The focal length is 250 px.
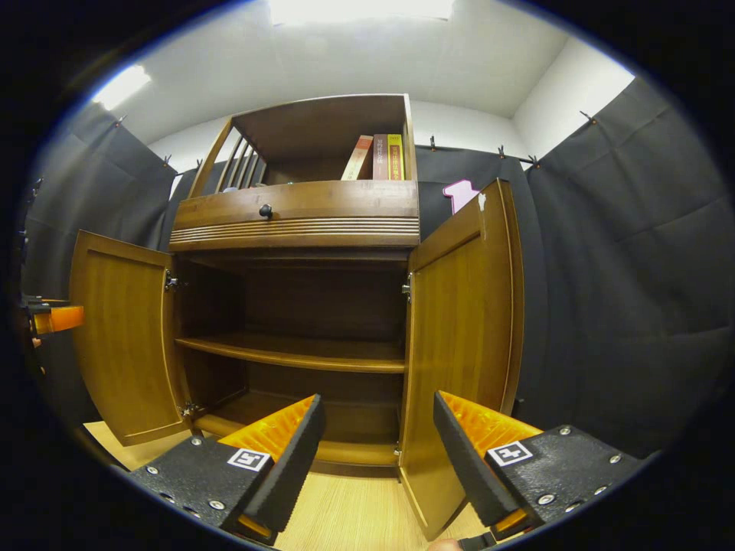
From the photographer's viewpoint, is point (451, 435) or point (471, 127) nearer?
point (451, 435)

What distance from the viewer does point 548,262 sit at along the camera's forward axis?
0.892 m

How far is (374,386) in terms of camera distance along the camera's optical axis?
0.774 meters

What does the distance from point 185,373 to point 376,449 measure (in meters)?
0.546

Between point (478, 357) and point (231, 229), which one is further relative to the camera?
point (231, 229)

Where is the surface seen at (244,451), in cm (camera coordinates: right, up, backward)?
(-4.8, -7.8, -6.2)

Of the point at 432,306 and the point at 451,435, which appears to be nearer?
the point at 451,435

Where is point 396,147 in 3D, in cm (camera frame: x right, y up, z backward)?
(8.8, 44.4, -65.0)

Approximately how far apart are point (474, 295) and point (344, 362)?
32.3 cm

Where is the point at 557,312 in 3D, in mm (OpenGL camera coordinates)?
(810, -174, -804)

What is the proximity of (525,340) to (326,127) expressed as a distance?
48.53 inches

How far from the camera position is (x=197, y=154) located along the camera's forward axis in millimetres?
1368

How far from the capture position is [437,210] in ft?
3.328

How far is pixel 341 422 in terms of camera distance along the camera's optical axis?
62.6 cm

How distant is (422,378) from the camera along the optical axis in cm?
32.6

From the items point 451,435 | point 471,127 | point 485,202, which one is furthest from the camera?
point 471,127

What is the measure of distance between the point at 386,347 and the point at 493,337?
49.4cm

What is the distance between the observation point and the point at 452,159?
3.534 ft

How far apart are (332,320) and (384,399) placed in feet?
1.219

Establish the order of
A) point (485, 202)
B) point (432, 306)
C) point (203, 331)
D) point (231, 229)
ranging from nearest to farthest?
point (485, 202)
point (432, 306)
point (231, 229)
point (203, 331)

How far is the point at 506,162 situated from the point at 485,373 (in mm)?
1358

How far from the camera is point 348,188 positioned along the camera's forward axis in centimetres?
45.6

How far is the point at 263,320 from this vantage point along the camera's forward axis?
79.1 centimetres
